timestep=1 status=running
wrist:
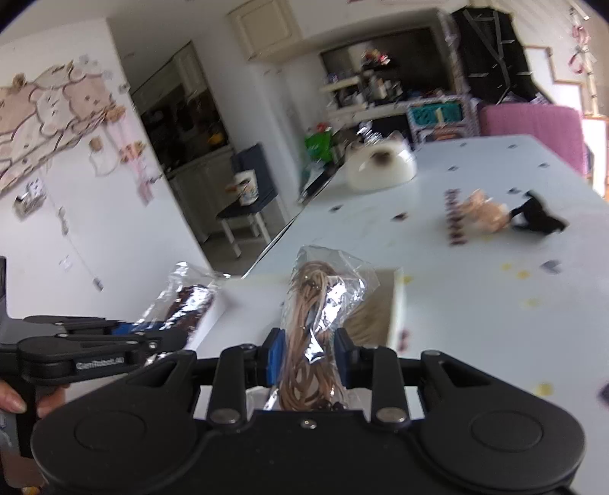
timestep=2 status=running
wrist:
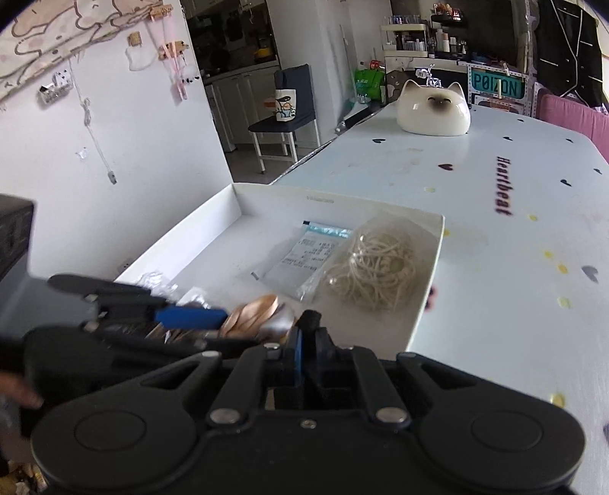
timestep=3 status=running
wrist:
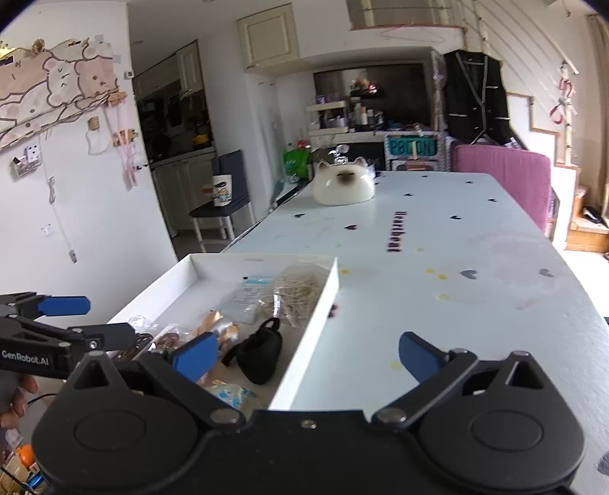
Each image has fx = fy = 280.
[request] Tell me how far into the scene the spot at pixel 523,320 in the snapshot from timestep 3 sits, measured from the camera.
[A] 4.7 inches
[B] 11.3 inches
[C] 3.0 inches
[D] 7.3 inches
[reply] [B] 11.3 inches
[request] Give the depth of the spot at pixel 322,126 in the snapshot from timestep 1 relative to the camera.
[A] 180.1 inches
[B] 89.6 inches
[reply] [B] 89.6 inches
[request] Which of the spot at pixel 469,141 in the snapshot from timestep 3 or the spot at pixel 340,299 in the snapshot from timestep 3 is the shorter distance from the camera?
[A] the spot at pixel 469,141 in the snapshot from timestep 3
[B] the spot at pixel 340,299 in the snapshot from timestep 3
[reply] [B] the spot at pixel 340,299 in the snapshot from timestep 3
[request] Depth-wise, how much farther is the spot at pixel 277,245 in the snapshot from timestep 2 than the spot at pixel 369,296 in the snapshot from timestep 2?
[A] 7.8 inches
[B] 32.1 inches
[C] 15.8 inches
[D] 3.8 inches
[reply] [D] 3.8 inches
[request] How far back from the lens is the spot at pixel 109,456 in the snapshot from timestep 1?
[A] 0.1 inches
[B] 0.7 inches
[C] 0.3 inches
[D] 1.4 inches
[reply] [D] 1.4 inches
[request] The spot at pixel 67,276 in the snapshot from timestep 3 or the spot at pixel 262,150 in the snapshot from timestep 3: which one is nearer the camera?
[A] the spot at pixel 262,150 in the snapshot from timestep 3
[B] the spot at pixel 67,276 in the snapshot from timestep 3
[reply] [B] the spot at pixel 67,276 in the snapshot from timestep 3
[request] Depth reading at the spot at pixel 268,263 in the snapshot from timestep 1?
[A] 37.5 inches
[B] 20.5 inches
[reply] [B] 20.5 inches
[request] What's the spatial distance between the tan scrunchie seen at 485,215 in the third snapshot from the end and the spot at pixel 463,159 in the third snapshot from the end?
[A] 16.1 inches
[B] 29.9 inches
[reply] [A] 16.1 inches
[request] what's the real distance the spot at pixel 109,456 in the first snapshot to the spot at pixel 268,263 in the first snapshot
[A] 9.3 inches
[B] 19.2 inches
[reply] [B] 19.2 inches
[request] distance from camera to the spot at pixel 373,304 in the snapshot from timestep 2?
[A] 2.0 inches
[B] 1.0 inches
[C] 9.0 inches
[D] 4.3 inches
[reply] [C] 9.0 inches
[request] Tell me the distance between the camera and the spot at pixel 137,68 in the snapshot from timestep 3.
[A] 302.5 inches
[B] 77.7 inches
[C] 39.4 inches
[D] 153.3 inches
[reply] [B] 77.7 inches
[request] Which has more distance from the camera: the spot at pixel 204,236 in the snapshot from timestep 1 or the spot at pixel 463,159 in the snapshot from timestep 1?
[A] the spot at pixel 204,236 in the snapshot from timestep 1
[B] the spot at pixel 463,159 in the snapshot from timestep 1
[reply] [A] the spot at pixel 204,236 in the snapshot from timestep 1
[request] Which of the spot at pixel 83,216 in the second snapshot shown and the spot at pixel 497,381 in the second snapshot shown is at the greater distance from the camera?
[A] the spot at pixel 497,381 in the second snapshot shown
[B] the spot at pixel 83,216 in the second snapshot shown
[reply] [B] the spot at pixel 83,216 in the second snapshot shown
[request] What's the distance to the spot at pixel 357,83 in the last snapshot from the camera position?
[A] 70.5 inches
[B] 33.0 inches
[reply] [A] 70.5 inches
